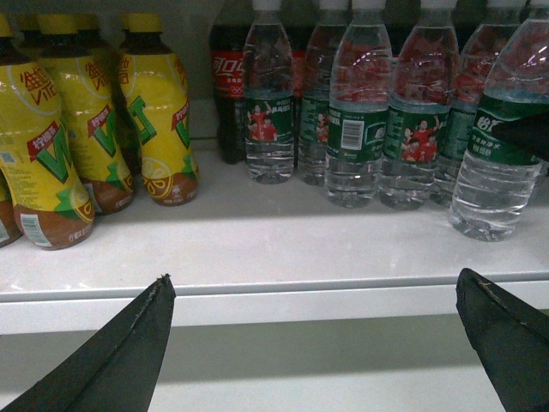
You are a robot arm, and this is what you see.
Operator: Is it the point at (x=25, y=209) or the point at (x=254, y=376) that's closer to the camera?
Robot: The point at (x=25, y=209).
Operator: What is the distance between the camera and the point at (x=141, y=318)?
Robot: Around 8.0 cm.
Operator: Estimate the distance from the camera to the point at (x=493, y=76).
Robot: Around 29.4 cm.
